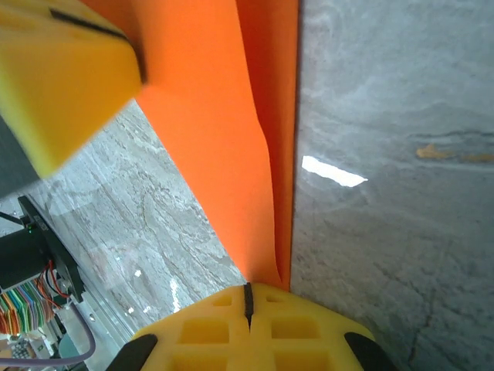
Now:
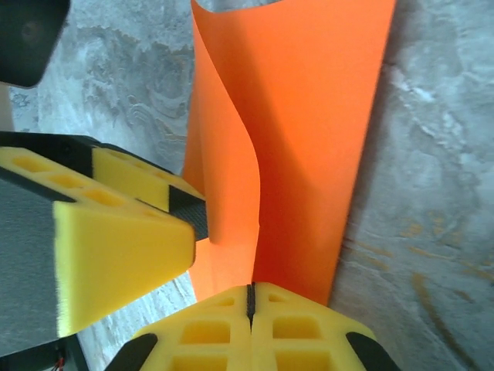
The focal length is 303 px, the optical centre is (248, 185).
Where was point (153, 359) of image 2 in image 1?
on the gripper
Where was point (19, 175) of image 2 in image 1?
out of view
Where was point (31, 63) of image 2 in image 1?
out of view
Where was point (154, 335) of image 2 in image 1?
on the gripper
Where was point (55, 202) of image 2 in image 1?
out of view
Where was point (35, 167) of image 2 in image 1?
out of view
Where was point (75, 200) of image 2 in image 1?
out of view
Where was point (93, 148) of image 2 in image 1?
out of view
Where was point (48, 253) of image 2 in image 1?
out of view
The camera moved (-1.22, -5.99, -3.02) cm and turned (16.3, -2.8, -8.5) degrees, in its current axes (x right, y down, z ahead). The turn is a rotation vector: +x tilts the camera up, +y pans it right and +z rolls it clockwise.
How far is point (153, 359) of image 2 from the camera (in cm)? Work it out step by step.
Match in image 1: it moves with the camera, so can't triangulate
Estimated depth ≈ 5.5 cm
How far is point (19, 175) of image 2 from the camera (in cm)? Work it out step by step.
Match in image 1: out of view, so can't triangulate
Estimated depth ≈ 7.7 cm
